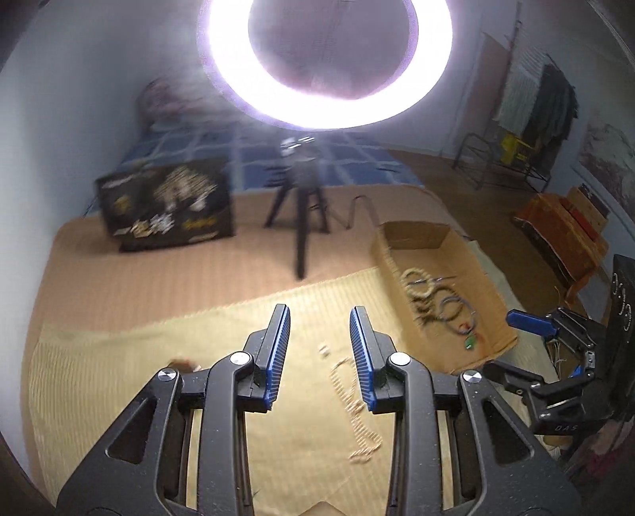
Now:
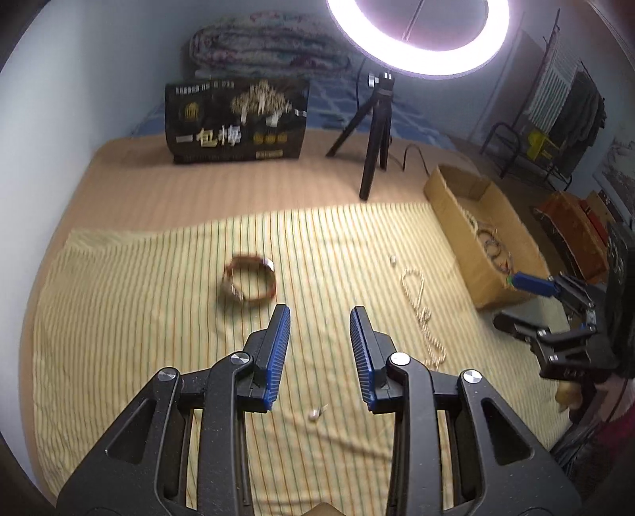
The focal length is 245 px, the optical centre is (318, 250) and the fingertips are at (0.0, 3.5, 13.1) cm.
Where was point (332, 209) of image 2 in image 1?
[262, 298]
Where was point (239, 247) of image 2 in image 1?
[175, 350]
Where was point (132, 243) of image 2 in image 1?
[91, 342]
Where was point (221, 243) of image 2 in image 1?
[160, 345]
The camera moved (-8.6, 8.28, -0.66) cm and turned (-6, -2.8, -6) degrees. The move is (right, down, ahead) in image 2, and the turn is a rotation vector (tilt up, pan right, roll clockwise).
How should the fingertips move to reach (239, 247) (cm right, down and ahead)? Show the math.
Match in image 1: (175, 350)
Lens distortion: too large to triangulate
Estimated depth ≈ 28.1 cm
Right of the camera ≈ -9.4 cm
Down from the camera ≈ -0.4 cm
Offset = (right, down, depth) − fingertips = (-9.4, -0.4, 28.1) − (0.0, 3.5, 13.1) = (-9.4, -3.9, 15.0) cm
Between the fingers? no
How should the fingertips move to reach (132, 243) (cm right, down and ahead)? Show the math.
Match in image 1: (91, 342)
Lens distortion: too large to triangulate
Estimated depth ≈ 24.8 cm
Right of the camera ≈ -23.8 cm
Down from the camera ≈ -0.9 cm
Offset = (right, down, depth) − fingertips = (-23.8, -0.9, 24.8) − (0.0, 3.5, 13.1) = (-23.8, -4.4, 11.7) cm
Between the fingers? no
